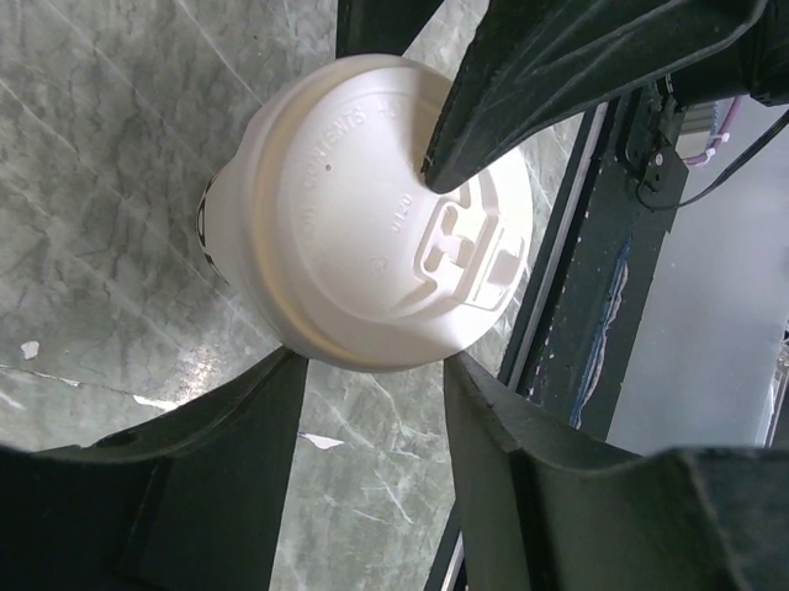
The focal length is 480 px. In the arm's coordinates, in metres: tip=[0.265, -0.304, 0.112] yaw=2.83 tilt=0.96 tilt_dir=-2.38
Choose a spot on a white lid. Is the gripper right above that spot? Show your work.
White lid: at (387, 273)
Where the gripper would land: (373, 355)
Gap right in the image ≈ -0.010 m (as if seen from straight overhead; perspective puts the point's pixel right of the landing spot)
Gap up in the image ≈ 0.026 m
Image right, in the arm's axes = (cos(yaw), sin(yaw)) = (cos(2.83), sin(2.83)) = (-0.952, 0.307)
Image up, in the arm's axes = (-sin(yaw), cos(yaw)) = (-0.307, -0.952)
Move = gap right * image right + gap up * image up = -0.010 * (-0.952, 0.307) + 0.026 * (-0.307, -0.952) = (0.002, -0.028) m
New position = tip + move = (0.265, -0.304) + (0.002, -0.028) = (0.267, -0.332) m
Distance to move = sqrt(0.002^2 + (-0.028)^2) = 0.028 m
Lined up (within 0.02 m)? 0.028 >= 0.02, so no
